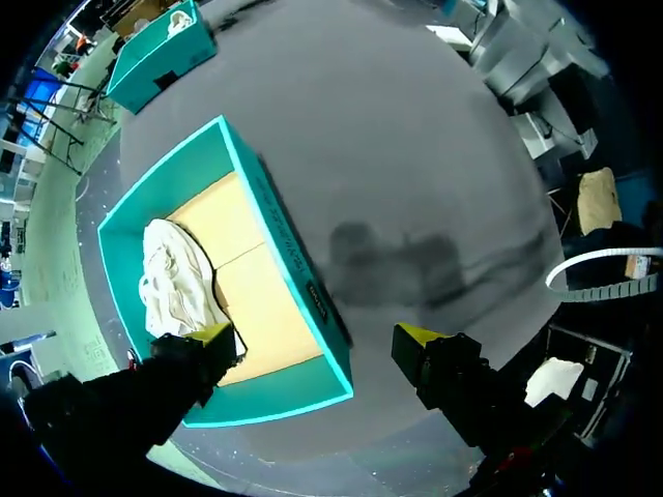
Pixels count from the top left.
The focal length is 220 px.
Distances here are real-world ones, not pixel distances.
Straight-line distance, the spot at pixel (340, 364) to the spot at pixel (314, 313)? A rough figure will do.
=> Close to 7 centimetres.
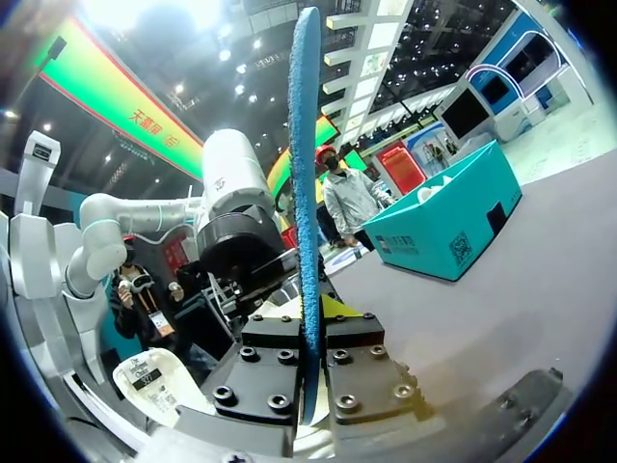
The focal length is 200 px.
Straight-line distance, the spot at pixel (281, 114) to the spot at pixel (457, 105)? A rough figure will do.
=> Close to 564 centimetres.
